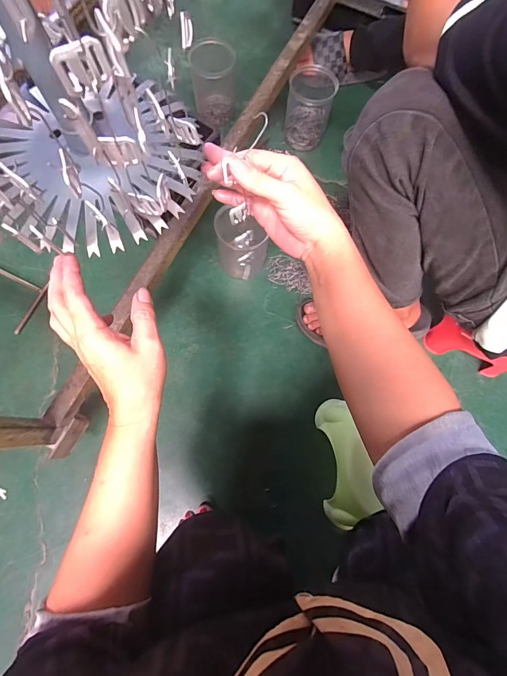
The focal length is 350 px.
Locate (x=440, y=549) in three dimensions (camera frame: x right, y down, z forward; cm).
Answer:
(12.1, 13.7, 22.5)

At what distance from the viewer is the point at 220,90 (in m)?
0.871

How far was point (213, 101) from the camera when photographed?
2.846 ft

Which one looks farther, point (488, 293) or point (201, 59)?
point (201, 59)

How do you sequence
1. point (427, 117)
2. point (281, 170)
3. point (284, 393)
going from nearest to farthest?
point (281, 170) → point (427, 117) → point (284, 393)

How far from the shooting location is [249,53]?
929mm

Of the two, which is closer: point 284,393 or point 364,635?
point 364,635

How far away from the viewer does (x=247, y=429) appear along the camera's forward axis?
2.247 ft

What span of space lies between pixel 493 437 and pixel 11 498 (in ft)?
3.091

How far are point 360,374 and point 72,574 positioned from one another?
0.938ft

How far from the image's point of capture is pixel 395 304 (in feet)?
2.029

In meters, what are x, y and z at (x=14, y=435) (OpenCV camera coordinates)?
(-0.292, 0.119, 0.425)

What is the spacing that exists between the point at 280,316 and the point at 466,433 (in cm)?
50.6

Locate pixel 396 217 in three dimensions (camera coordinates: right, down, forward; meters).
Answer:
(0.173, -0.146, 0.422)

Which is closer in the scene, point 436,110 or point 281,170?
point 281,170

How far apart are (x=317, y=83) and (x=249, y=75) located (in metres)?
0.177

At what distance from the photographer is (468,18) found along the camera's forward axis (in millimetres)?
309

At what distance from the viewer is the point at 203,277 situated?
0.780 metres

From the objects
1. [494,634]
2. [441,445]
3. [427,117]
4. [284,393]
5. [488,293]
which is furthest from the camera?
[284,393]

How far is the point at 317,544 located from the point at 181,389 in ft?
1.249

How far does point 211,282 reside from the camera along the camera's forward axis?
776 mm

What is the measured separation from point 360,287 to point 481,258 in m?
0.256

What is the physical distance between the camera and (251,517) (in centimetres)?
64.8
